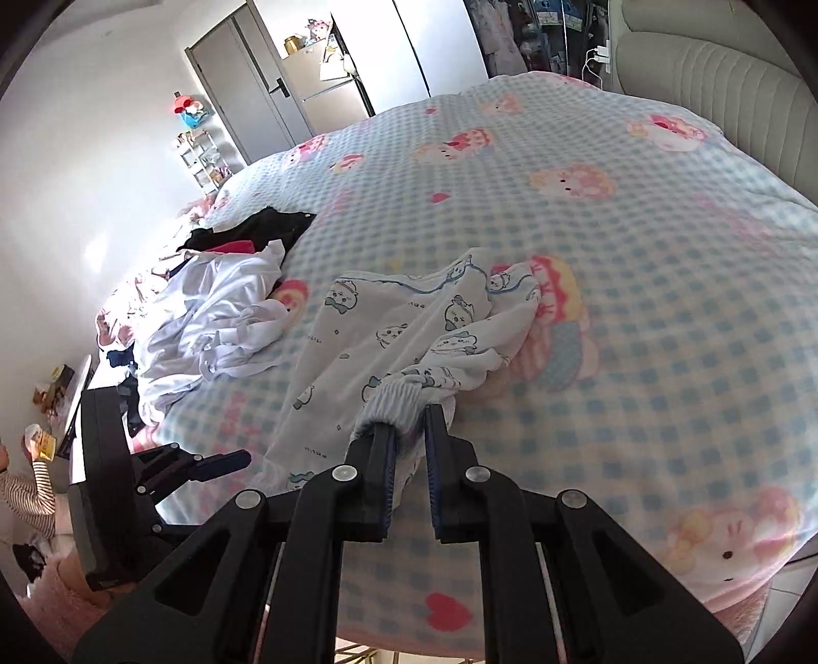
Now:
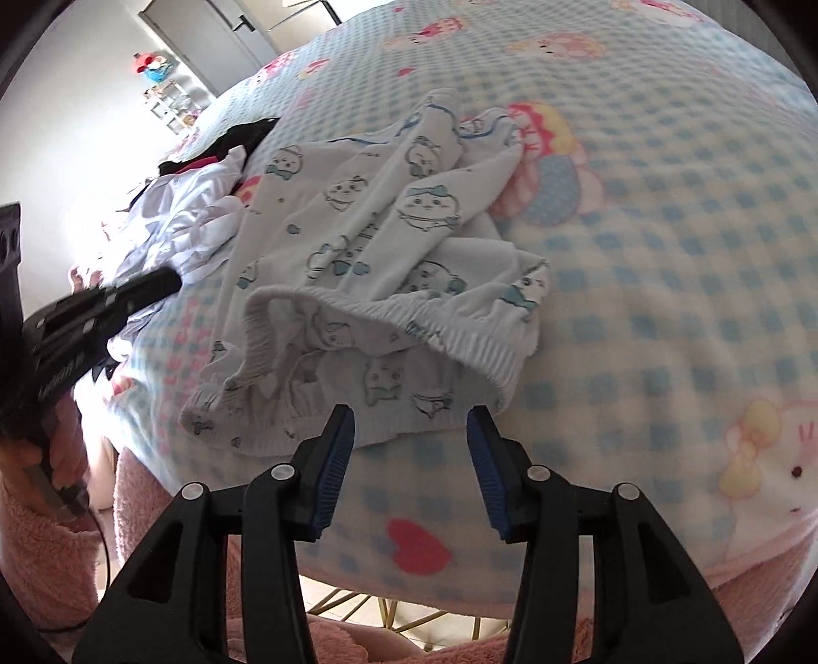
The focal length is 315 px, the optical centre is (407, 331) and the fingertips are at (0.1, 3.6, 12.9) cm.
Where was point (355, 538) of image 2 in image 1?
[398, 607]
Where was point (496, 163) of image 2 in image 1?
[515, 313]
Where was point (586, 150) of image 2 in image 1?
[590, 315]
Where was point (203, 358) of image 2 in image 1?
[253, 454]
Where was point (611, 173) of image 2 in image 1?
[607, 340]
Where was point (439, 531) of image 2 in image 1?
[465, 601]
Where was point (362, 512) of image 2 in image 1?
[407, 589]
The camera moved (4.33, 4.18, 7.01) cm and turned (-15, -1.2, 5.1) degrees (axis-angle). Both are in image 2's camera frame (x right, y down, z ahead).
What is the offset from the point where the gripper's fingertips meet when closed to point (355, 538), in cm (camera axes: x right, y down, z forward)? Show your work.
In image 1: (398, 607)
Lens distortion: too large to triangulate
Depth by eye: about 14.8 cm
Right of the camera: about -2.9 cm
Down from the camera: about 11.7 cm
From the fingertips = (right, down, depth) - fingertips = (-2.9, 11.7, 14.8) - (0.1, 3.6, 12.9) = (-3.0, 8.1, 1.9) cm
Would closing now pinch that exact spot? no
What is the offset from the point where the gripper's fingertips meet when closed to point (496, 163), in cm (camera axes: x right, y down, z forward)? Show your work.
In image 1: (515, 313)
Lens distortion: too large to triangulate
Depth by eye: about 19.7 cm
Right of the camera: about 6.4 cm
Down from the camera: about -12.2 cm
From the fingertips = (right, down, depth) - fingertips = (6.4, -12.2, 19.7) - (0.1, 3.6, 12.9) = (6.3, -15.8, 6.8) cm
Would closing now pinch that exact spot? no
